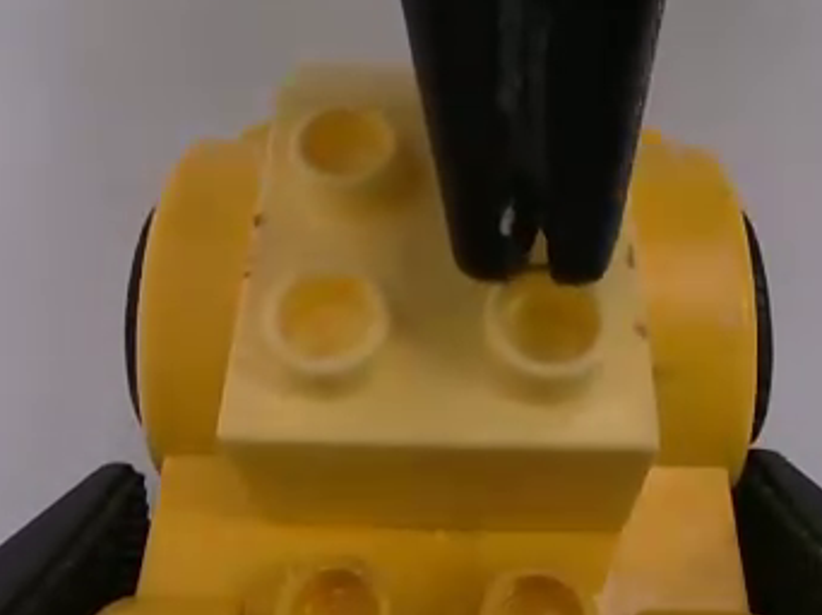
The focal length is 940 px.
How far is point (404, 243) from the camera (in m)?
0.072
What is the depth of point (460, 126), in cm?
6.2
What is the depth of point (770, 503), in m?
0.079
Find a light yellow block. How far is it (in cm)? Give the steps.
Pixel: (376, 404)
Edges: (244, 292), (642, 307)
Size in pixels = sqrt((642 - 244)^2 + (307 - 292)^2) = 398 px
Actual size ≈ 3.0 cm
Depth = focal length * actual size / size in pixels = 940 * 3.0 / 398 = 7.1 cm
